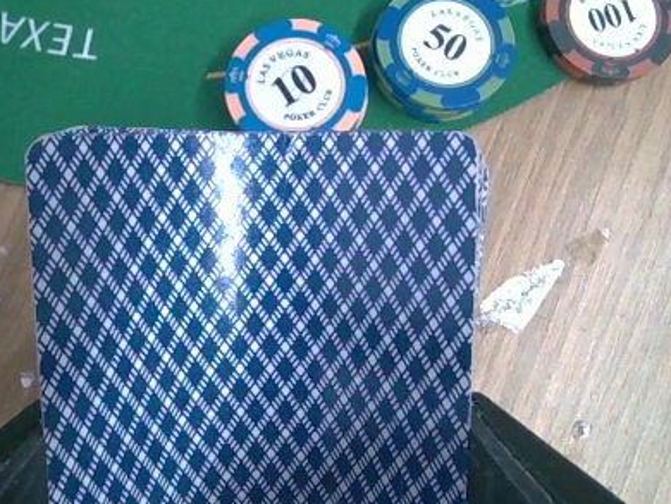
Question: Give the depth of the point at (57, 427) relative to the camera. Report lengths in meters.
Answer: 0.077 meters

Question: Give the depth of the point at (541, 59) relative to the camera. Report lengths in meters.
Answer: 0.209 meters

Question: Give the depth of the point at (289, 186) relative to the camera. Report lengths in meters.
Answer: 0.077 meters

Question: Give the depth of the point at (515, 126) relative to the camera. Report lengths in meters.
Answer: 0.209 meters

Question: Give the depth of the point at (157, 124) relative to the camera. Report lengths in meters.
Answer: 0.200 meters

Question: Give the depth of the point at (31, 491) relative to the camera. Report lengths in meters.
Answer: 0.072 meters

